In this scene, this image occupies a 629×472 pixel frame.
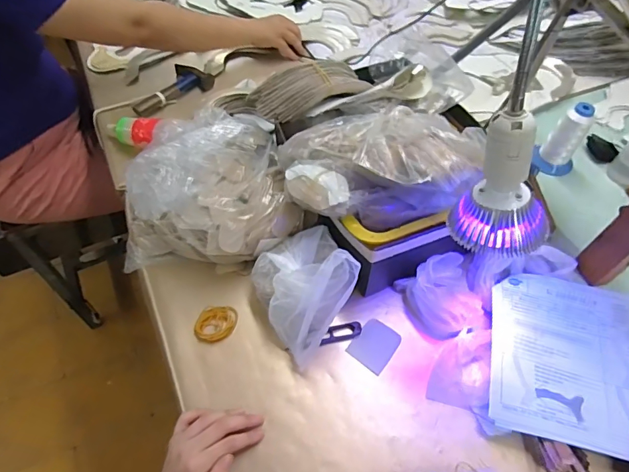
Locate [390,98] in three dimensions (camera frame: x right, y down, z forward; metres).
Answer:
(0.109, -0.198, 0.625)

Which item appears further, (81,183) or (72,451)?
(72,451)

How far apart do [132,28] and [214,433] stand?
2.124ft

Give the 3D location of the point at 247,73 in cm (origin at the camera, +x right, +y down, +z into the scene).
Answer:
(-13.2, -31.8, 85.1)

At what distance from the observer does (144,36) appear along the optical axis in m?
0.750

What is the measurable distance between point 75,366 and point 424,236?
1069 millimetres

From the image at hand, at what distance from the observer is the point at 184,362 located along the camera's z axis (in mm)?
549

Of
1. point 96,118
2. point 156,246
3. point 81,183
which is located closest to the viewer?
point 156,246

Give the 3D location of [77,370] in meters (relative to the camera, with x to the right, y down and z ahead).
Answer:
(-0.638, 0.364, 1.175)

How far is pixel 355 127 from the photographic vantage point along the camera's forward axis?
551mm

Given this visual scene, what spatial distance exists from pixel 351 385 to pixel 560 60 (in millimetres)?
711

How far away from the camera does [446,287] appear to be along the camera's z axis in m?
0.546

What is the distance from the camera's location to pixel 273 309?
0.539 meters

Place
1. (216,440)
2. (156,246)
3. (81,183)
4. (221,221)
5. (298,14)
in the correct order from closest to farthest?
(216,440), (221,221), (156,246), (81,183), (298,14)

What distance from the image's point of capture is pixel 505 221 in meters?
0.388

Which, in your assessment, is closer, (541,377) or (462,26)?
(541,377)

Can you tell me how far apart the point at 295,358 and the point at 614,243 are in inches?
16.33

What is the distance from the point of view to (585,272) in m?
0.579

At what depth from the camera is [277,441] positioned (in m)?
0.500

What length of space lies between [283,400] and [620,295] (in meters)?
0.461

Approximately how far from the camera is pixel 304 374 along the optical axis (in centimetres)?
54.1

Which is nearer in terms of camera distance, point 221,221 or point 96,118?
point 221,221

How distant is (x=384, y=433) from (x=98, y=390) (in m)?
0.931
